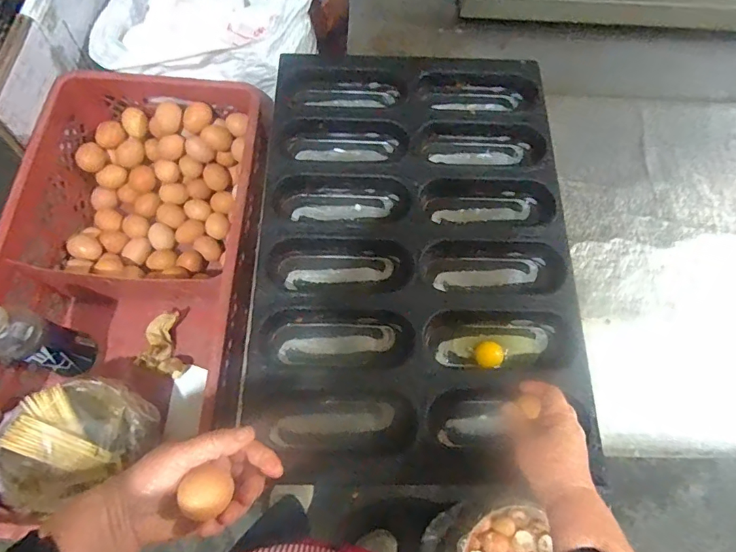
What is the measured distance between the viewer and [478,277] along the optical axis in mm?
609

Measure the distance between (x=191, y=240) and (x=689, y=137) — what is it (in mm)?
837

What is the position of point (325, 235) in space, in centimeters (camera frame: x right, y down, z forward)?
(-5.6, -5.3, 59.4)

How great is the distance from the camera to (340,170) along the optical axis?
633mm

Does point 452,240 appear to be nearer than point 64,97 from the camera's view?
Yes

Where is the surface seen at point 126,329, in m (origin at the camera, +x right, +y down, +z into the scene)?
(-0.396, 0.088, 0.749)

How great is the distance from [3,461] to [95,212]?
418mm

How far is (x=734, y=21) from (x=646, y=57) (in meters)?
0.158

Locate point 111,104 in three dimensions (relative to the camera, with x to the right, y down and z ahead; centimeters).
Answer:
(-44.4, -29.8, 79.1)

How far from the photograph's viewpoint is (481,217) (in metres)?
0.643

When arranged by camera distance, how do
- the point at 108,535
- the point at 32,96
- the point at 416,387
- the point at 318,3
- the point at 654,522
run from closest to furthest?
the point at 108,535 < the point at 416,387 < the point at 32,96 < the point at 318,3 < the point at 654,522

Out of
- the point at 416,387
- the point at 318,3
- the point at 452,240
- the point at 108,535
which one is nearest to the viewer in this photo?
the point at 108,535

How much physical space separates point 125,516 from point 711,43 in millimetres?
1189

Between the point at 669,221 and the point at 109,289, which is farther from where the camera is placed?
the point at 109,289

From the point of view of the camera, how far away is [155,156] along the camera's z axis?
806 mm

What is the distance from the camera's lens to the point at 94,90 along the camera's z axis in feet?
2.493

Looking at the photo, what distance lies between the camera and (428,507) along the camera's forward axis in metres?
1.109

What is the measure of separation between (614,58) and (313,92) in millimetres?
602

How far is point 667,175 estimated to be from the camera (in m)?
0.689

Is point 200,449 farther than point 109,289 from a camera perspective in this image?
No

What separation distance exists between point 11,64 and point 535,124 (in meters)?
0.756

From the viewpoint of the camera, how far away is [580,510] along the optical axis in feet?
1.184

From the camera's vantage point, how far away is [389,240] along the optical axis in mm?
602
